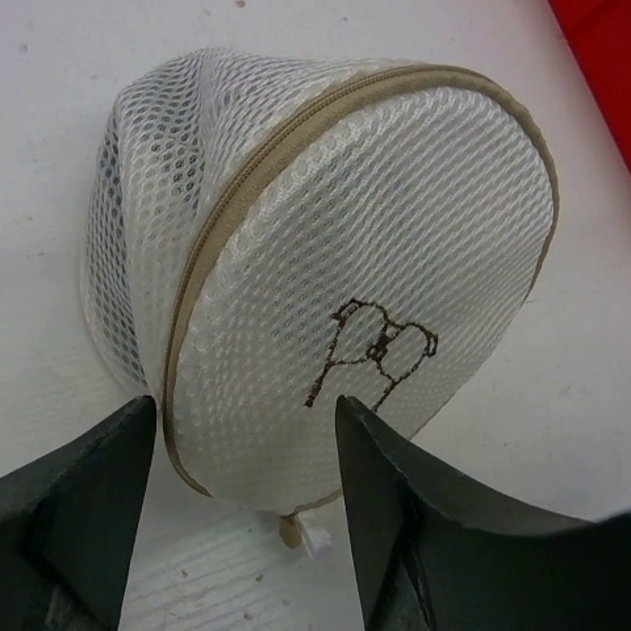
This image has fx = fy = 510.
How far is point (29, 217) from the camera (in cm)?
22.6
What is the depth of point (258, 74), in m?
0.146
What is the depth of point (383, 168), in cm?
13.4
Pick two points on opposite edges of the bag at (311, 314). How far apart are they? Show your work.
True size ≈ 15.3 cm
Endpoints: (292, 513), (337, 63)
Size in the image = √((337 - 292)² + (513 - 63)²) = 452 px
